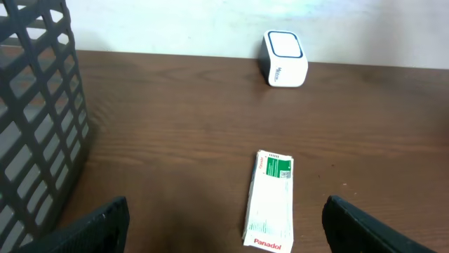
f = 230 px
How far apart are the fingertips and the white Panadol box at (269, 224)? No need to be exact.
That's about 7in.
